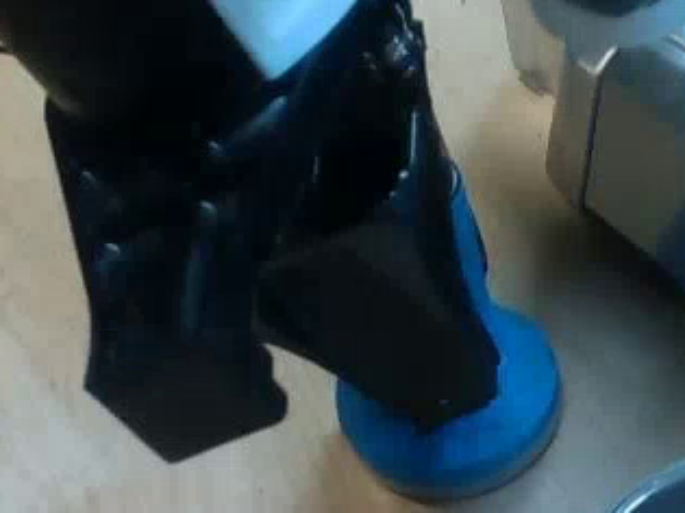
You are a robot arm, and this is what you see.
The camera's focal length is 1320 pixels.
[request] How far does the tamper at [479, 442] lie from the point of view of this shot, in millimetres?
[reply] 280mm.
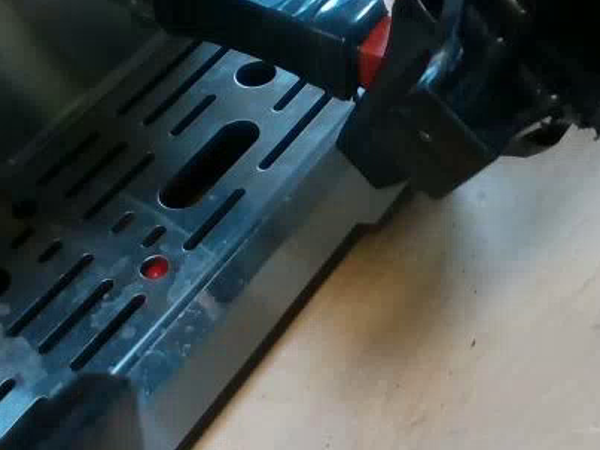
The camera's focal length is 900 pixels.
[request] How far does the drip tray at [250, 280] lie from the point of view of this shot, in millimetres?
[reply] 343mm.
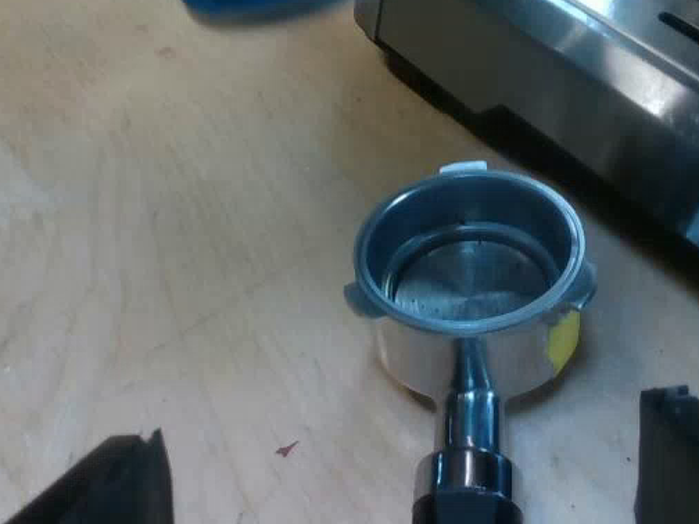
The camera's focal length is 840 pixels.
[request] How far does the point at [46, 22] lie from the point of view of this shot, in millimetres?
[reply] 372mm.
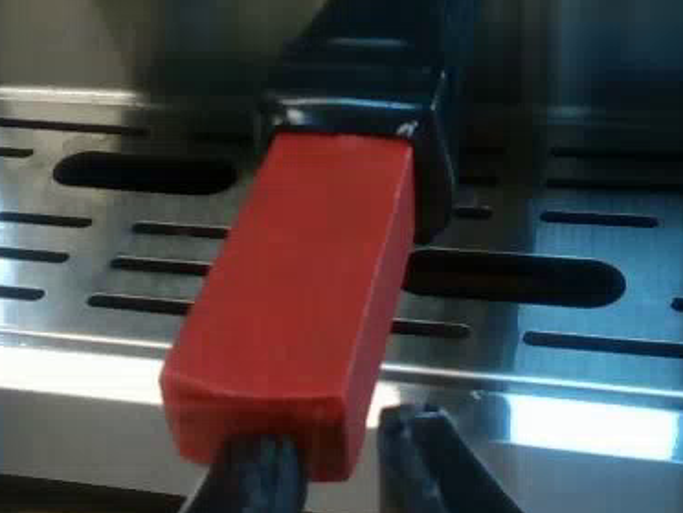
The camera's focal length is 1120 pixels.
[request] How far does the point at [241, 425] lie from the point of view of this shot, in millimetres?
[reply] 119mm.
